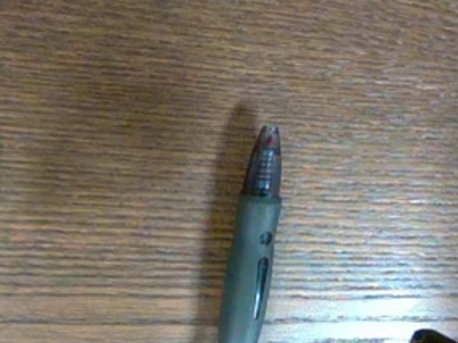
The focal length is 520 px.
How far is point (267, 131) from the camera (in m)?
0.13
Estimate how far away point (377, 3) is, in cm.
12.9
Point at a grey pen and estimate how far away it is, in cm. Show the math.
Pixel: (250, 258)
Opposite edges: (222, 291), (267, 297)
Span in the image = sqrt((267 - 222)^2 + (297 - 291)^2) = 45 px
Actual span ≈ 1.1 cm
Distance = focal length * actual span / span in the image = 520 * 1.1 / 45 = 12.7 cm
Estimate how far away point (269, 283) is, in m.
0.14
